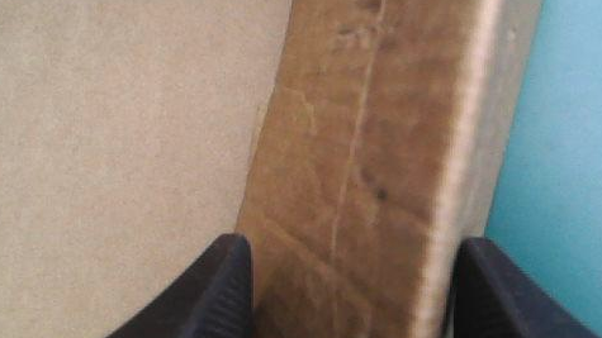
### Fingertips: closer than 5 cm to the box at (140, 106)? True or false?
False

